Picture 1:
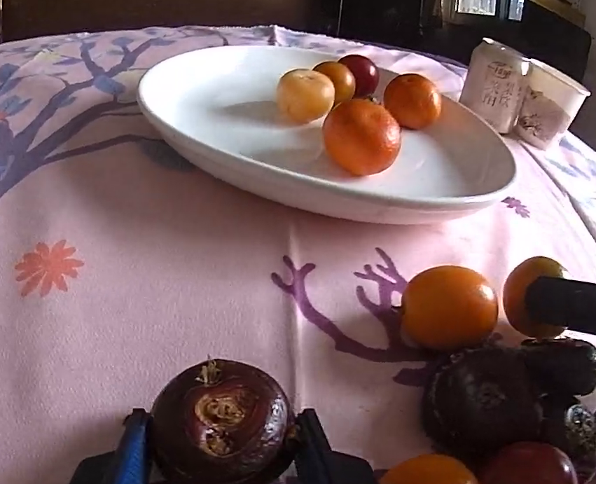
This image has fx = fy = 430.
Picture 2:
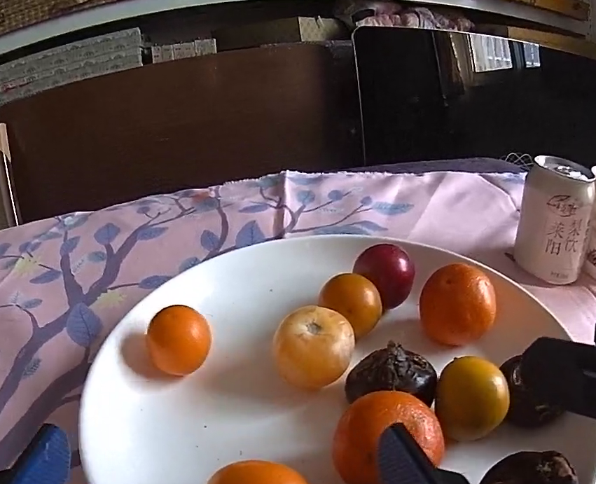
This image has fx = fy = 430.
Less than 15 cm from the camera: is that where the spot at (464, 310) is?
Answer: no
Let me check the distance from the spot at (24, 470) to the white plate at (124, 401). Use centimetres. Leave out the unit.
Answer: 12.1
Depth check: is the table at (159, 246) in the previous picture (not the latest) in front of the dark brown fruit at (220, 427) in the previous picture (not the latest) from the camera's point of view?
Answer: no
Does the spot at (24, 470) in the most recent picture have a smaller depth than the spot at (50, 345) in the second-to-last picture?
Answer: yes
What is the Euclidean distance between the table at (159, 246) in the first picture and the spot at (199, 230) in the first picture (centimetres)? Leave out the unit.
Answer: 2.2
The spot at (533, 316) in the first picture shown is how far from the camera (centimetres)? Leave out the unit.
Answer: 16.4
